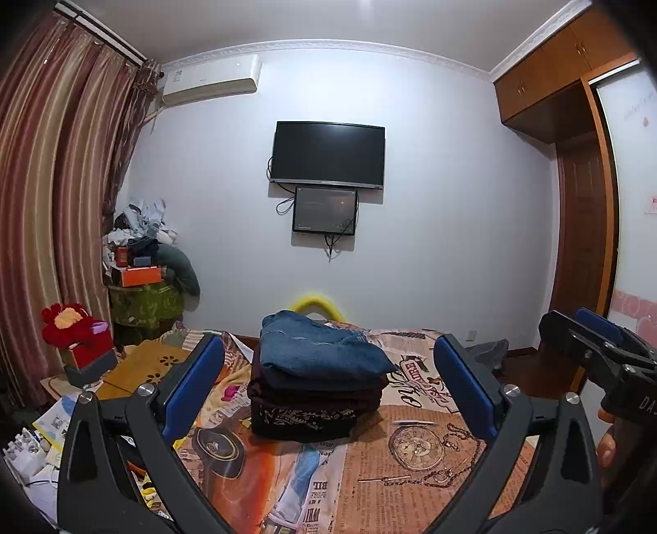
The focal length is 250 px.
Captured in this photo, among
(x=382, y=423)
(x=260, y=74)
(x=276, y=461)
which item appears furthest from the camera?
(x=260, y=74)

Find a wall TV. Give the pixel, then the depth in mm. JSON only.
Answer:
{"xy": [329, 154], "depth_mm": 1510}

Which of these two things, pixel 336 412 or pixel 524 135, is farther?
pixel 524 135

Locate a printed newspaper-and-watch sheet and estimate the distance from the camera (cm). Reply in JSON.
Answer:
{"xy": [415, 448], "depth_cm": 40.7}

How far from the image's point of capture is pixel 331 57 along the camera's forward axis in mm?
1443

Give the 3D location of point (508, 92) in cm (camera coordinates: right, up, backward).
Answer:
(145.5, 139.5, -127.2)

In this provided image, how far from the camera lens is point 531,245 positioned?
1.65 m

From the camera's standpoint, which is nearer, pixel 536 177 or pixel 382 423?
pixel 382 423

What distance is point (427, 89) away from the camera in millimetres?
1480

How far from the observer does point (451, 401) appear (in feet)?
1.98

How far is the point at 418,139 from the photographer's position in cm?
154.5

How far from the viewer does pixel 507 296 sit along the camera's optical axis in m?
1.71

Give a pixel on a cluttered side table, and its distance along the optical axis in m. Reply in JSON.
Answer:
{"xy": [142, 284], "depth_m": 1.209}

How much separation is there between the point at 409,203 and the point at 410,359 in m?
1.10

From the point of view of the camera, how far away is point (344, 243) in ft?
5.43

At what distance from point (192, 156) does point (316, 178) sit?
3.198 ft

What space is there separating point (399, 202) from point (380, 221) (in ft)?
0.61

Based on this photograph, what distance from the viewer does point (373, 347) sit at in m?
0.47

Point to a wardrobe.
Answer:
(575,206)

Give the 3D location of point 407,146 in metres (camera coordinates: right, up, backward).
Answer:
(0.547, 0.824, -1.555)

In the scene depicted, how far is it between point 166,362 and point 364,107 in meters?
1.87
